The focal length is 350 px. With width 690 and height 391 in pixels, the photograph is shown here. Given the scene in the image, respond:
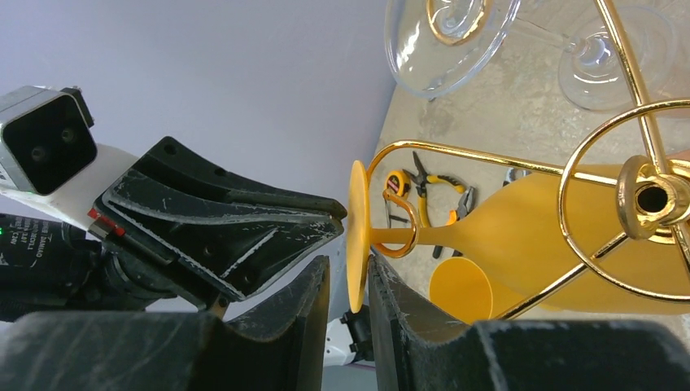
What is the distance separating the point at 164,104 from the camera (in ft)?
1.860

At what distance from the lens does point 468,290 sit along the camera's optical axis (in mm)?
389

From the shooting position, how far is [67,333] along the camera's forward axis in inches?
1.28

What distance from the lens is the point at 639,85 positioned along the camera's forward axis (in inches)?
4.17

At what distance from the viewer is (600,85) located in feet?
0.647

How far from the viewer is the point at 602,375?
0.100ft

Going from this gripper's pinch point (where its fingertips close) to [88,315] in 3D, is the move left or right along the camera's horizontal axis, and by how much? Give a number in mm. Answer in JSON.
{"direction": "left", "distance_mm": 24}

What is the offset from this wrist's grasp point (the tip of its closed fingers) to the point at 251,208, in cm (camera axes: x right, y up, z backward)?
(-5.3, 2.2, -4.8)

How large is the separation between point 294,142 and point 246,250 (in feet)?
1.688

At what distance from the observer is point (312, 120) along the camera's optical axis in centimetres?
69.1

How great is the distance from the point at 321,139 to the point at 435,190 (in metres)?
0.256

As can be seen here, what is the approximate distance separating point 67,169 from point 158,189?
5.0 centimetres

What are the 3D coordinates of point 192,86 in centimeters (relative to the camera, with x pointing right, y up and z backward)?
(-25.9, 18.5, -57.1)

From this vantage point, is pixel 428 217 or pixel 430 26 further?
pixel 428 217

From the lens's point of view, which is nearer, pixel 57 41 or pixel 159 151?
pixel 159 151

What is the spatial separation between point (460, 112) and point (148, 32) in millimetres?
489

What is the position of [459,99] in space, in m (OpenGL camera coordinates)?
(0.176, 0.164, -0.575)

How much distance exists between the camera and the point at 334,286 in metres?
0.922

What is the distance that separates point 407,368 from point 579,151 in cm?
10.3

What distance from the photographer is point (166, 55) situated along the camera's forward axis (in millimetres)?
535

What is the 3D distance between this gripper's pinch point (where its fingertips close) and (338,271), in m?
0.773

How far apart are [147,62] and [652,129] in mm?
611

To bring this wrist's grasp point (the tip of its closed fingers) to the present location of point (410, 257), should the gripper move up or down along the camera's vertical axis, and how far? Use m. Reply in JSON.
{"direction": "down", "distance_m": 0.081}

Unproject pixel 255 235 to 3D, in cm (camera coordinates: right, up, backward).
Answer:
(-5.6, -2.0, -20.4)

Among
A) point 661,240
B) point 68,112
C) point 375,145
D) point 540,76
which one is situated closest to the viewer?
point 661,240

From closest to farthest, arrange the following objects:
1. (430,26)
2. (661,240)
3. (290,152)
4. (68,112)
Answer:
(661,240) → (430,26) → (68,112) → (290,152)

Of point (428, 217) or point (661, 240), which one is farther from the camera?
point (428, 217)
